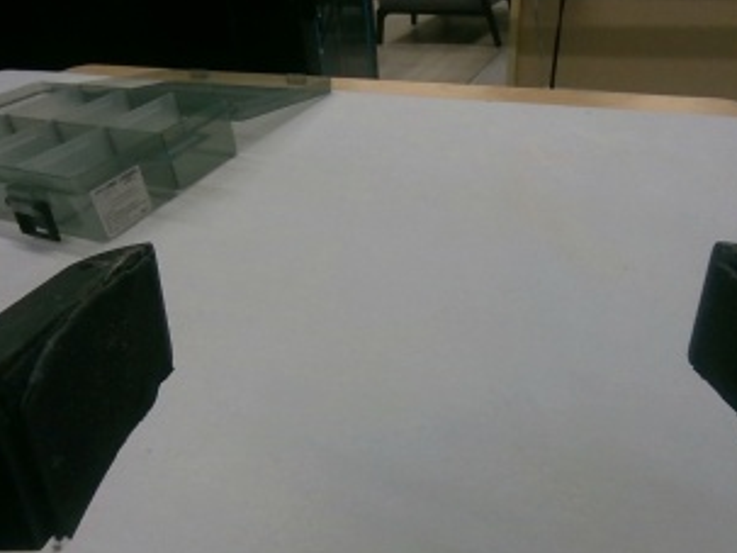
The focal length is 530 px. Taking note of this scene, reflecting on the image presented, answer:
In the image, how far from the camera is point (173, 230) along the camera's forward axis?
0.999ft

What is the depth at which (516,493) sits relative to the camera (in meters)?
0.155

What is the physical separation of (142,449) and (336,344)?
0.076 meters

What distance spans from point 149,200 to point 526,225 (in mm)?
221

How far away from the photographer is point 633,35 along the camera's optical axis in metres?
1.270

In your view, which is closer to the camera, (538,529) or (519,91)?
(538,529)

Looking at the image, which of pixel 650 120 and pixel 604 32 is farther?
pixel 604 32

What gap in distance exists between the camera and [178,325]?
0.235 meters

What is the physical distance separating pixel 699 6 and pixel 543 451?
139.3cm

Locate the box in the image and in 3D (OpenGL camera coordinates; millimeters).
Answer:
(59,149), at (-182, 75, -317)

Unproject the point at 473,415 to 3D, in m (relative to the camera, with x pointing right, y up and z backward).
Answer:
(0.036, -0.047, -0.179)

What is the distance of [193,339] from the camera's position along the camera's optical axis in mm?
221

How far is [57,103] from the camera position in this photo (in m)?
0.408

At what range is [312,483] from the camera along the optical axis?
0.166m

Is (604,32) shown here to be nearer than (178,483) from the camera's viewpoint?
No

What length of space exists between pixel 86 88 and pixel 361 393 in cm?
36.6

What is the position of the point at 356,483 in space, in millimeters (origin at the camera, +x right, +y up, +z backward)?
(-4, -64, -164)

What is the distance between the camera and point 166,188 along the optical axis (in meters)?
0.333
